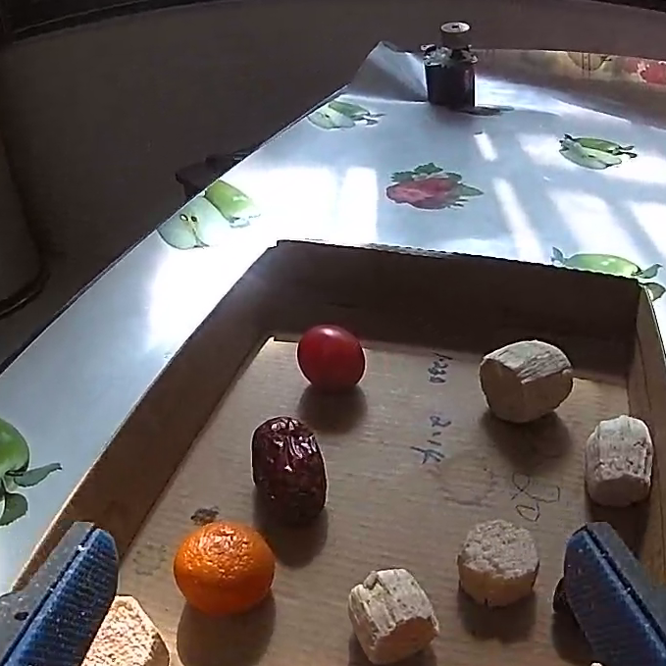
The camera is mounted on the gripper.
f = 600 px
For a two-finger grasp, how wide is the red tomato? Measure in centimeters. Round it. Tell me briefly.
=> That'd be about 3 cm.
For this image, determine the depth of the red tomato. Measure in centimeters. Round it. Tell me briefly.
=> Estimated at 27 cm.
